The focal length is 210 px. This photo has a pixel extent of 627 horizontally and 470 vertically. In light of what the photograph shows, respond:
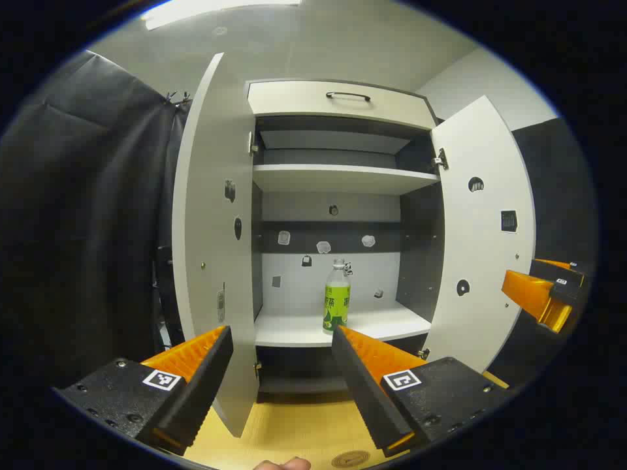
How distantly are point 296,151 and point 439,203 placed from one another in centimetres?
51.1

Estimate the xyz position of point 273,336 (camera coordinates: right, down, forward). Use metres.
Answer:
(-0.090, 0.281, 0.446)

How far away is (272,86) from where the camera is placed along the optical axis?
1.367 feet

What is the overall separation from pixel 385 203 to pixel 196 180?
0.680 metres

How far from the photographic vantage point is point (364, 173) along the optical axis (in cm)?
48.7

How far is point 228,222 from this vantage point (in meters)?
0.279

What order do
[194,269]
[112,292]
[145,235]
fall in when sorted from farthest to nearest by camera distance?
[145,235] > [112,292] > [194,269]

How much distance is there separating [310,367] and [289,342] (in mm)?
250

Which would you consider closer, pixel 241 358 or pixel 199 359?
pixel 199 359

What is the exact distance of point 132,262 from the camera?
515 mm

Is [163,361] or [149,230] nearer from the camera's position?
[163,361]

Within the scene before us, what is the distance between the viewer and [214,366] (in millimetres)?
87

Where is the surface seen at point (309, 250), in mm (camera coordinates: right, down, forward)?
(-14, 61, 697)

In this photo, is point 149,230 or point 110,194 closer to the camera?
point 110,194

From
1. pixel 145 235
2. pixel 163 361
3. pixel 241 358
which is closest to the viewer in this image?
pixel 163 361

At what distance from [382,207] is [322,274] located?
1.143 feet

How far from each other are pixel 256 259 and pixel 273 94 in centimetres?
51.6

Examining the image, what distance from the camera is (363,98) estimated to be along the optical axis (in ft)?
1.429

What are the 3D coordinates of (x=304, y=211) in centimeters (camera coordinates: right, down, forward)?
(-2.9, -9.1, 69.9)

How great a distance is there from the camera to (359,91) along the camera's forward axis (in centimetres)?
43.5

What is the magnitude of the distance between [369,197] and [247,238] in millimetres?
508

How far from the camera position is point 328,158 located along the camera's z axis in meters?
0.709

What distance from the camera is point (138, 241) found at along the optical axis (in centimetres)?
54.8
